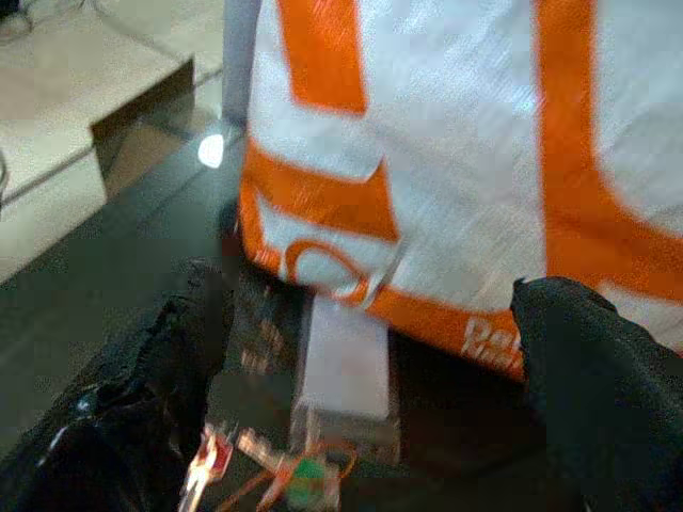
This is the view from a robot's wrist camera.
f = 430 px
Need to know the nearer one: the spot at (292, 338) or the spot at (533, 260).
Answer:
The spot at (533, 260).
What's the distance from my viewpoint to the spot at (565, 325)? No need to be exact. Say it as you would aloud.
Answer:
Eight centimetres.
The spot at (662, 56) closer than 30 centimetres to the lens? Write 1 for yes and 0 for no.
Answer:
1
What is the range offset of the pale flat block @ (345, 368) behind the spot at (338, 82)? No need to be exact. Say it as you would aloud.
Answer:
Seven centimetres.
